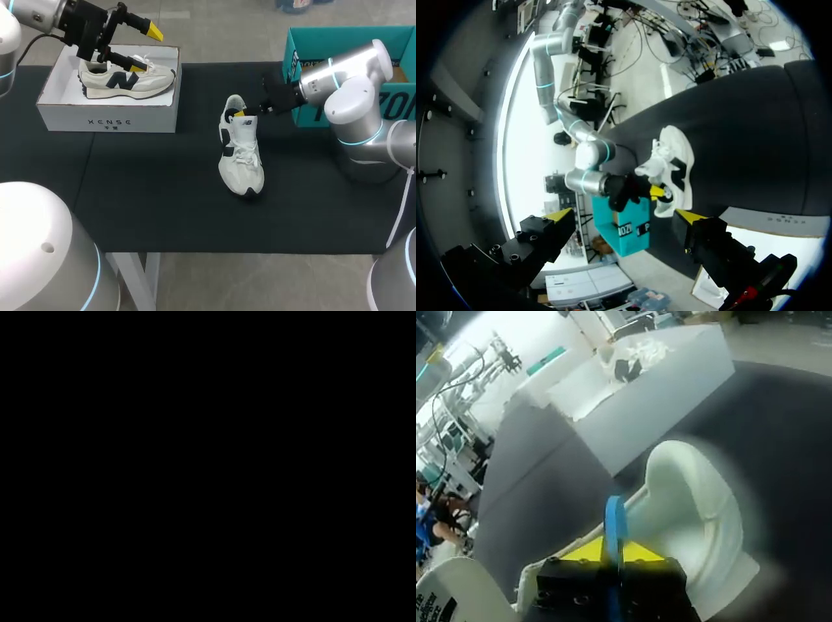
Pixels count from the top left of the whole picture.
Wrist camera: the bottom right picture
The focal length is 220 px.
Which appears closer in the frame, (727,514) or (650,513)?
(727,514)

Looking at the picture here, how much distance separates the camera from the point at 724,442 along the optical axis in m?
0.24

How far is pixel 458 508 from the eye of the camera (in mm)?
1998

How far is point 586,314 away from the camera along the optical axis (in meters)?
3.61

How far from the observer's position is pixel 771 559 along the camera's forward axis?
132mm

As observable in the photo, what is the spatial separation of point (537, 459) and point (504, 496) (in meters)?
0.13

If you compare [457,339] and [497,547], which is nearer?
[497,547]

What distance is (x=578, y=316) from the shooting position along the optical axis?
3.56m

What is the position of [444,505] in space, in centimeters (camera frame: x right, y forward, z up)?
(-203.4, 180.6, -47.6)

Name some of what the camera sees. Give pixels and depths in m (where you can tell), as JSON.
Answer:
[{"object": "white shoebox", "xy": [642, 396], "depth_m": 0.274}, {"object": "thin blue strip", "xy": [613, 519]}]

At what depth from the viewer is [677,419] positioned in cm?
31.5

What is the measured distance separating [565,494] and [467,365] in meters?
1.39

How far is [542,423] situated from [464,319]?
4400 mm

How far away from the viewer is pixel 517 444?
724mm

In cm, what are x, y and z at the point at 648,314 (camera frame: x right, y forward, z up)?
(53.1, 348.9, 301.8)

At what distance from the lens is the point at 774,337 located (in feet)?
5.73

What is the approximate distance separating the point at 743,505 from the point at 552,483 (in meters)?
0.32

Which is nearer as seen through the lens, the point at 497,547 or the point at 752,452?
the point at 752,452
